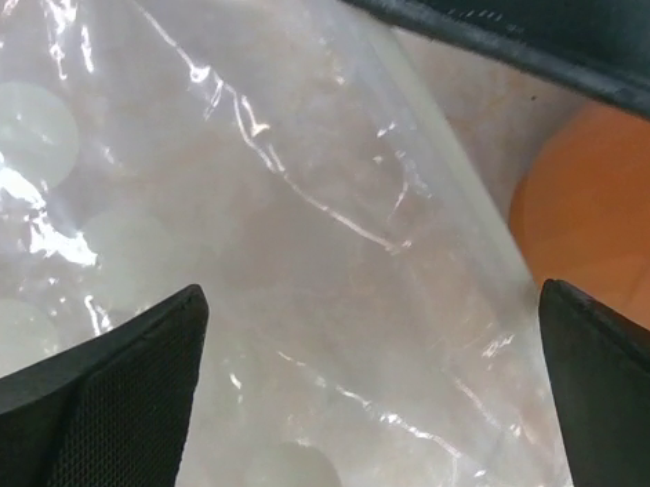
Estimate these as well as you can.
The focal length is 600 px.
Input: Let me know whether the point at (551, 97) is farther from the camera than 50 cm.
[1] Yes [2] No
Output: [2]
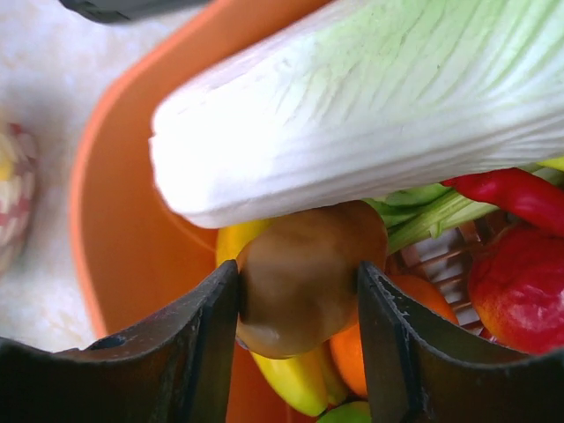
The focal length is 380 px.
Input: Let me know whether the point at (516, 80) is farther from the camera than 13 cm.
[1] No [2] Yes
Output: [1]
